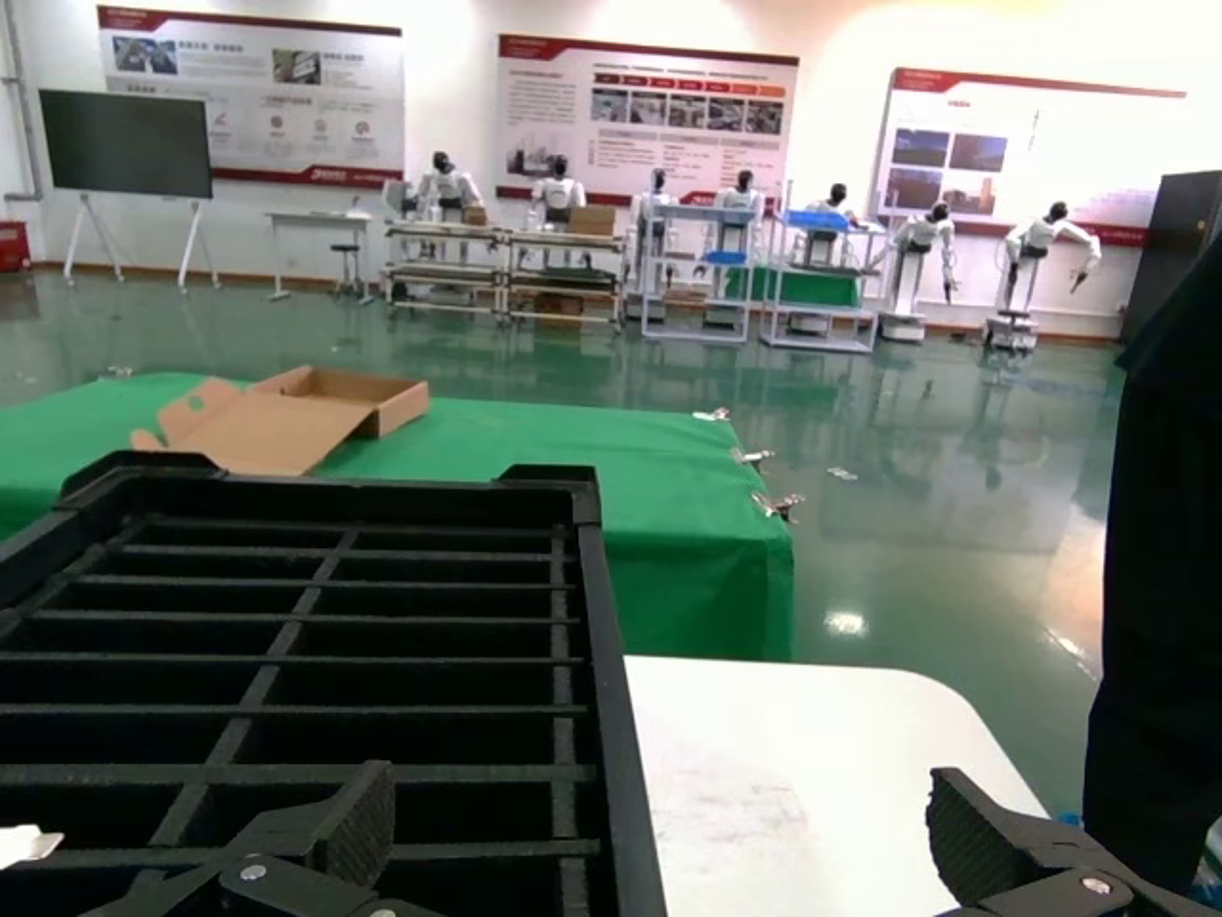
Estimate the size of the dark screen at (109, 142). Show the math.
True size ≈ 142.5 cm
Opposite edges: (47, 138), (207, 149)
Size in pixels = √((207 − 47)² + (149 − 138)²) = 160 px
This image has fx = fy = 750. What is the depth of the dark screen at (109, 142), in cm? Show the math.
Distance = focal length × true size / size in pixels = 750 × 142.5 / 160 = 668.0 cm
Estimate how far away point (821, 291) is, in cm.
676.9
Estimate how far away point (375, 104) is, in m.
7.493
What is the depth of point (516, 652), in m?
0.405
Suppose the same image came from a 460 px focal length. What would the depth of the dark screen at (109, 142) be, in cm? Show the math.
Distance = focal length × true size / size in pixels = 460 × 142.5 / 160 = 409.7 cm
